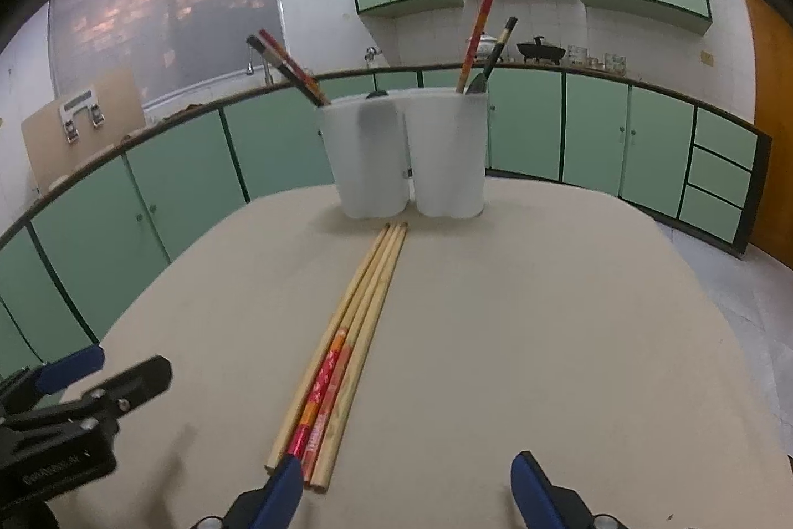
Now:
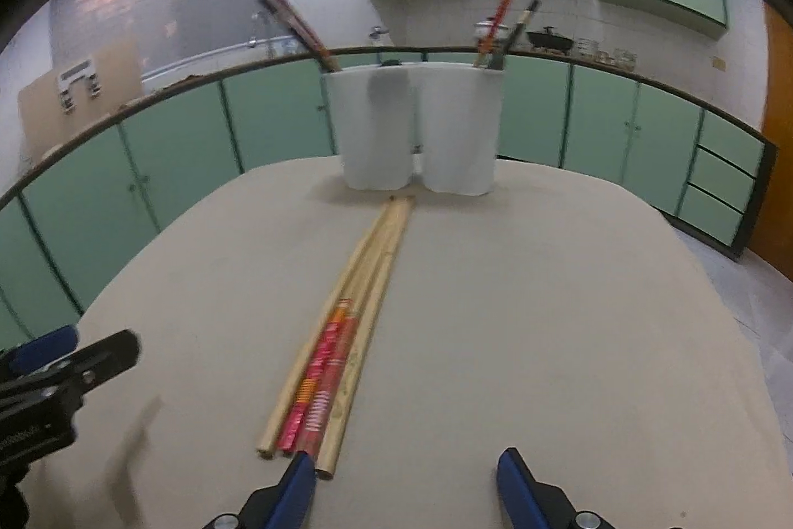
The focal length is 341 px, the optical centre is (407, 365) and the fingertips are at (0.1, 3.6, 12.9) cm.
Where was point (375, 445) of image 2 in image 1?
[366, 462]
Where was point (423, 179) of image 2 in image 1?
[416, 204]
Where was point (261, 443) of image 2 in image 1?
[268, 462]
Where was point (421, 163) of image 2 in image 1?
[413, 189]
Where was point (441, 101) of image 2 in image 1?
[428, 128]
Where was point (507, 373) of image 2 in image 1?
[494, 390]
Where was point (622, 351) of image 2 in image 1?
[612, 364]
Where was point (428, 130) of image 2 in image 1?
[417, 157]
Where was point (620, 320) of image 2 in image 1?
[609, 334]
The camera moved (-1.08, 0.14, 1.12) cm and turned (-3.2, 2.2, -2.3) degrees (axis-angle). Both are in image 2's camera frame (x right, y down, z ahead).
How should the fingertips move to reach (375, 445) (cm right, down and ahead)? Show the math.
Match in image 1: (366, 462)
Lens distortion: small
With the camera's turn undone = (366, 462) rotated by (3.2, -2.2, 2.3) degrees = (350, 440)
Disparity in x = 350 - 375 = -25 px
Pixels from centre = 350 - 407 = -57 px
Depth = (focal length * move right - pixels from centre * move ahead) / disparity = (341 * (-1.08) - (-57) * 1.12) / (-25) = (-368.28 - (-63.84)) / (-25) = -304.44 / (-25) = 12.2 cm
Right of the camera = (x - centre x) * depth / focal length = (375 - 407) * 12.2 / 341 = -1.1 cm
Down from the camera = (y - centre y) * depth / focal length = (445 - 365) * 12.2 / 341 = 2.9 cm
Offset = (right, down, depth) - fingertips = (-1.1, 2.9, 12.2) - (0.1, 3.6, 12.9) = (-1.2, -0.7, -0.7) cm
Between the fingers? yes
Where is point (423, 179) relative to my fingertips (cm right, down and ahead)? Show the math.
Match in image 1: (416, 204)
Lens distortion: large, but it mostly cancels out here
With the camera's turn undone = (416, 204) rotated by (3.2, -2.2, 2.3) degrees = (410, 180)
Disparity in x = 410 - 423 = -13 px
Pixels from centre = 410 - 407 = 3 px
Depth = (focal length * move right - pixels from centre * move ahead) / disparity = (341 * (-1.08) - 3 * 1.12) / (-13) = (-368.28 - 3.36) / (-13) = -371.64 / (-13) = 28.6 cm
Right of the camera ≈ 1.5 cm
Down from the camera ≈ -17.5 cm
Offset = (right, down, depth) - fingertips = (1.5, -17.5, 28.6) - (0.1, 3.6, 12.9) = (1.4, -21.1, 15.7) cm
Between the fingers? no
